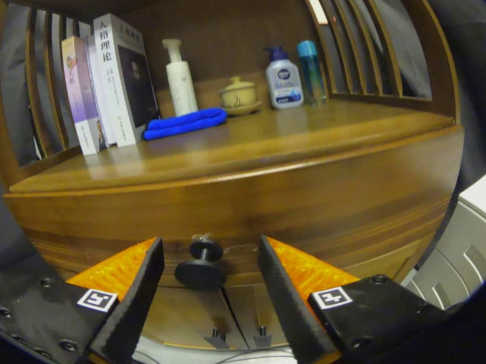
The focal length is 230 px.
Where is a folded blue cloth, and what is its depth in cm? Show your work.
Pixel: (184, 123)
Edges: (143, 132), (227, 114)
Size in pixels = sqrt((227 - 143)**2 + (132 - 114)**2) = 86 px
Actual size ~ 13.5 cm
Depth = focal length * actual size / size in pixels = 230 * 13.5 / 86 = 36.1 cm
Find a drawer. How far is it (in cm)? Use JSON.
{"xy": [249, 215], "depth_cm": 15.8}
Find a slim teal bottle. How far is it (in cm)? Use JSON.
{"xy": [311, 71], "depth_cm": 37.1}
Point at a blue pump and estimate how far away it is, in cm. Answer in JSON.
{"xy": [283, 80], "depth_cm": 38.1}
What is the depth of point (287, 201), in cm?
15.3
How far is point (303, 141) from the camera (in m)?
0.17
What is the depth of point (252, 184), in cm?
15.2
